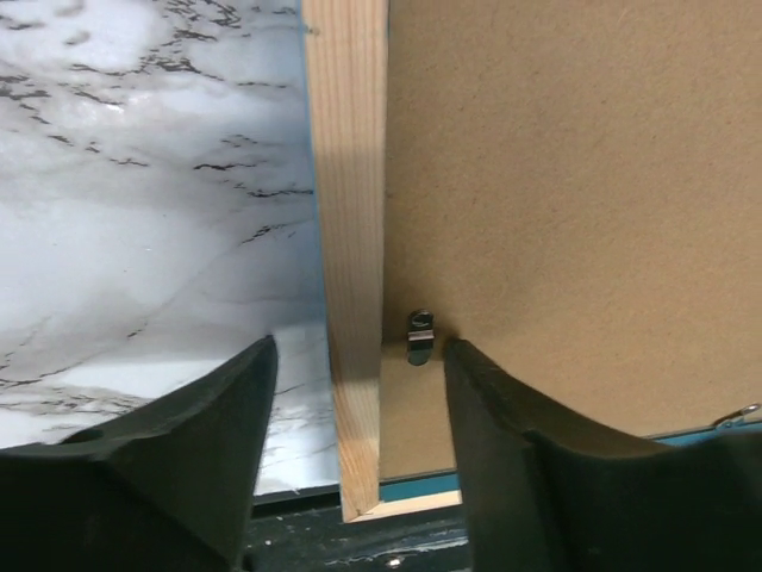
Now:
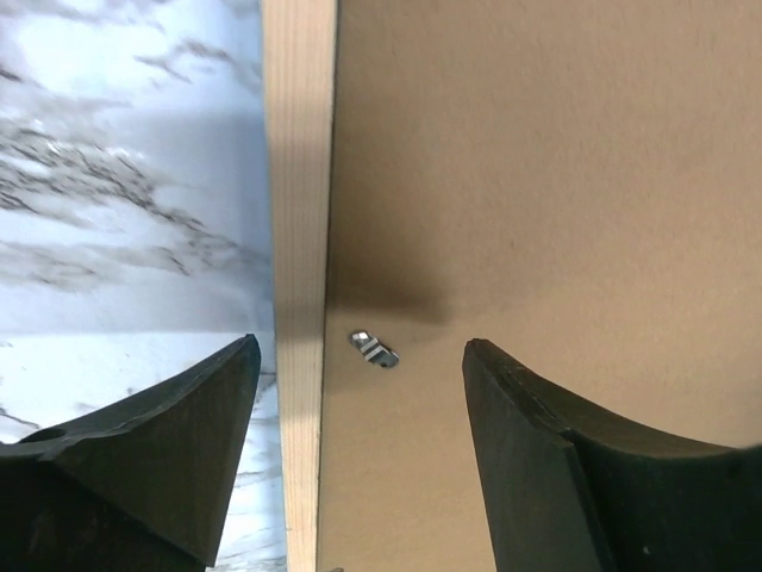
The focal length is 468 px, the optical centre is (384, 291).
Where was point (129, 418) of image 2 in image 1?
on the gripper
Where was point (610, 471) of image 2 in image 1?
on the gripper
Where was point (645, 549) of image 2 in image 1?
on the gripper
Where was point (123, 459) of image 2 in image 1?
on the gripper
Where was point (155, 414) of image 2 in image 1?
on the gripper
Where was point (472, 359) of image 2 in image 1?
on the gripper
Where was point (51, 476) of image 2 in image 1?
on the gripper
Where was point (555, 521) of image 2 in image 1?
on the gripper
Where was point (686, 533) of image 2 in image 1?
on the gripper
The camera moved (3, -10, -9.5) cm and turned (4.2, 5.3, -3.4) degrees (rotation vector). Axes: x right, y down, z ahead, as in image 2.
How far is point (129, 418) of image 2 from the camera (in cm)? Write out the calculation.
In image 1: it moves with the camera, so can't triangulate
Depth ≈ 8.2 cm
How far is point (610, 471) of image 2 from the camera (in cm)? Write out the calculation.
In image 1: it moves with the camera, so can't triangulate
Depth ≈ 5.7 cm
